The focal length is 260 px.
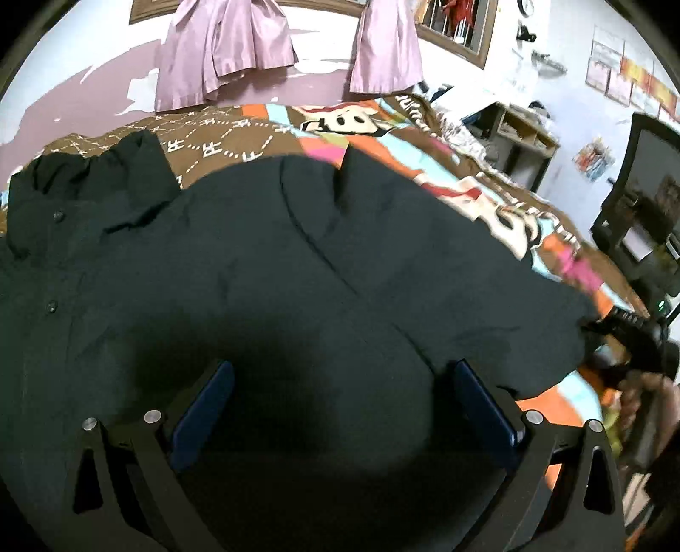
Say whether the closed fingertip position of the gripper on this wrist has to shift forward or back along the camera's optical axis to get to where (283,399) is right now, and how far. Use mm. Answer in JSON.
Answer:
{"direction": "back", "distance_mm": 24}

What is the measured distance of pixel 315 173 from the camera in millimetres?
206

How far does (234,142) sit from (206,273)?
0.229 meters

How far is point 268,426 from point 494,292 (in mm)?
154

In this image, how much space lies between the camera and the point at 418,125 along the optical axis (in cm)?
75.6

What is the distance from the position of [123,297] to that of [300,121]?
0.701m

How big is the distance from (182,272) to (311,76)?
1.026 m

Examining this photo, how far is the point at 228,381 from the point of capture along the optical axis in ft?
0.333

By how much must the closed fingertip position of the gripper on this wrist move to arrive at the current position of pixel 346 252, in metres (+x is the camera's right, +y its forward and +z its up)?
(0.003, 0.030, 0.056)

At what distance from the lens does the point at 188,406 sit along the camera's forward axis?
0.231 feet

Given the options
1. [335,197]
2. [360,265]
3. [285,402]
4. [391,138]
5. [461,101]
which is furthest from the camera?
[461,101]

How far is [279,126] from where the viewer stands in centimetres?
30.7

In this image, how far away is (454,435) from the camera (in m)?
0.098

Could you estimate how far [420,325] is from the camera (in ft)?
0.448

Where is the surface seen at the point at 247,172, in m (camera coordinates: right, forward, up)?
(-0.082, 0.199, 0.099)

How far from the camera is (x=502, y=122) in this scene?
0.927 meters

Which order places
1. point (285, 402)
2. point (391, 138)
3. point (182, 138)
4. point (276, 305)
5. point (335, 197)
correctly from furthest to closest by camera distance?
point (391, 138) → point (182, 138) → point (335, 197) → point (276, 305) → point (285, 402)

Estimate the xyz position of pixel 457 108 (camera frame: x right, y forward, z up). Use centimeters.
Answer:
(51.7, 88.8, 80.1)

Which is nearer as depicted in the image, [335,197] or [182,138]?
[335,197]

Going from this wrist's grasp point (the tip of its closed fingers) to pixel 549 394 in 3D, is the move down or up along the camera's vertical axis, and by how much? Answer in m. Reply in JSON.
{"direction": "down", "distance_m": 0.046}

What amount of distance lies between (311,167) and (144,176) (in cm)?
15.3

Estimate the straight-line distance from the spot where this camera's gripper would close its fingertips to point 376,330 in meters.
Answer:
0.022

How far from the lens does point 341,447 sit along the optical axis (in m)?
0.093

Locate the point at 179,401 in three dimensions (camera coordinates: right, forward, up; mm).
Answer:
(-57, 71, -40)

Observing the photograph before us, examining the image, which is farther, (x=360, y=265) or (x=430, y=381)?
(x=360, y=265)

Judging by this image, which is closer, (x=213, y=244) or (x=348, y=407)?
(x=348, y=407)

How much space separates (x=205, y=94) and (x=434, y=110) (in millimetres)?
823
